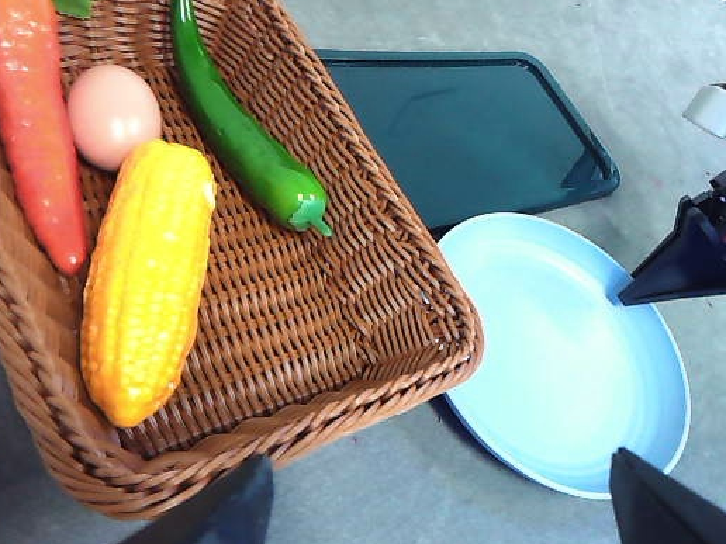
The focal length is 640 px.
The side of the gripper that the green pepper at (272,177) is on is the left.
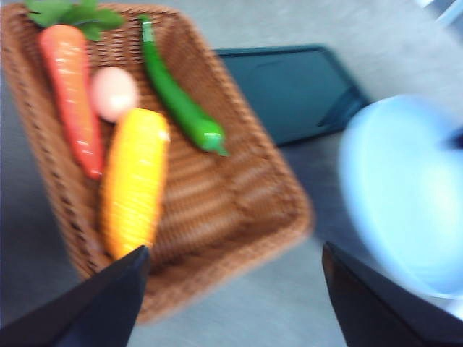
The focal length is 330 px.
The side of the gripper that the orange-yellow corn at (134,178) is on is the left.
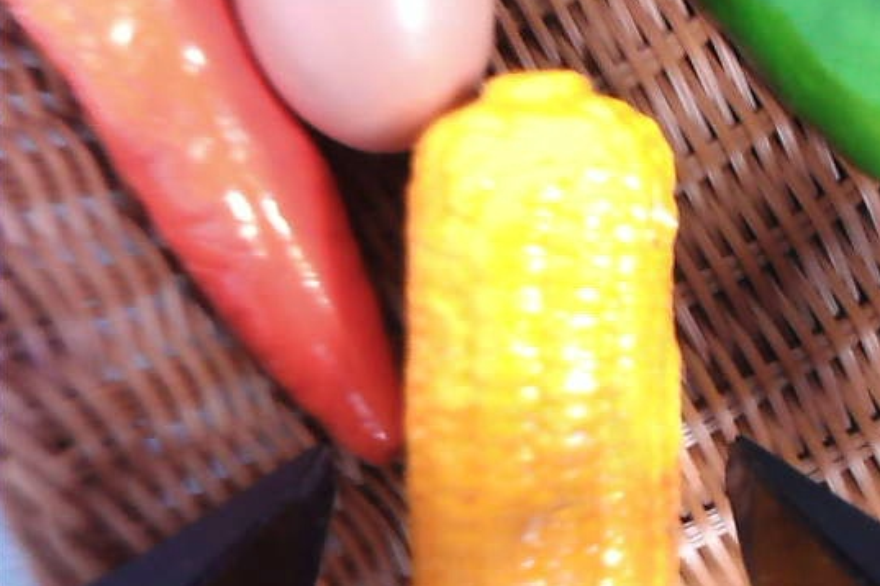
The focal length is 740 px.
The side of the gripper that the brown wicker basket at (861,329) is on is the right.
